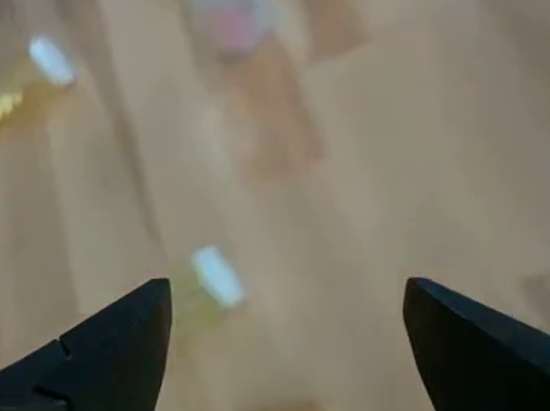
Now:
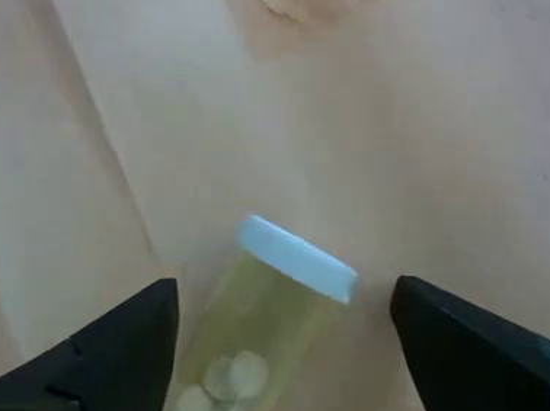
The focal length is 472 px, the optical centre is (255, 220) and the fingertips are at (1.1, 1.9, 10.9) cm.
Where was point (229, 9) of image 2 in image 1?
[232, 160]
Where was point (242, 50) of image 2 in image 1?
[236, 182]
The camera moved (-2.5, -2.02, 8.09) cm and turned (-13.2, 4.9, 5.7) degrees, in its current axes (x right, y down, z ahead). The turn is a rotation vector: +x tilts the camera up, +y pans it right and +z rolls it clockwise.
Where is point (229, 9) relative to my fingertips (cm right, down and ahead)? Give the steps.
Same point in image 1: (232, 160)
Lens distortion: small
Without the rotation = (232, 160) rotated by (13.2, -4.9, -5.7) degrees = (177, 48)
Disparity in x = 177 - 229 = -52 px
Pixels from centre = 177 - 255 = -78 px
Depth = (focal length × move right - pixels from centre × move ahead) / disparity = (472 × (-2.5) - (-78) × 8.09) / (-52) = (-1180 - (-631.02)) / (-52) = -548.98 / (-52) = 10.6 cm
Right of the camera = (x - centre x) × depth / focal length = (229 - 255) × 10.6 / 472 = -0.6 cm
Down from the camera = (y - centre y) × depth / focal length = (9 - 220) × 10.6 / 472 = -4.7 cm
Offset = (right, down, depth) - fingertips = (-0.6, -4.7, 10.6) - (1.1, 1.9, 10.9) = (-1.7, -6.6, -0.3) cm
Would closing now pinch that exact spot? no
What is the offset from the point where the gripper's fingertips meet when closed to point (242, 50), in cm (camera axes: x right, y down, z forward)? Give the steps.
Same point in image 1: (236, 182)
Lens distortion: small
Without the rotation = (236, 182) rotated by (13.2, -4.9, -5.7) degrees = (184, 72)
Disparity in x = 184 - 242 = -58 px
Pixels from centre = 184 - 255 = -71 px
Depth = (focal length × move right - pixels from centre × move ahead) / disparity = (472 × (-2.5) - (-71) × 8.09) / (-58) = (-1180 - (-574.39)) / (-58) = -605.61 / (-58) = 10.4 cm
Right of the camera = (x - centre x) × depth / focal length = (242 - 255) × 10.4 / 472 = -0.3 cm
Down from the camera = (y - centre y) × depth / focal length = (50 - 220) × 10.4 / 472 = -3.7 cm
Offset = (right, down, depth) - fingertips = (-0.3, -3.7, 10.4) - (1.1, 1.9, 10.9) = (-1.4, -5.6, -0.5) cm
Would closing now pinch that exact spot? no
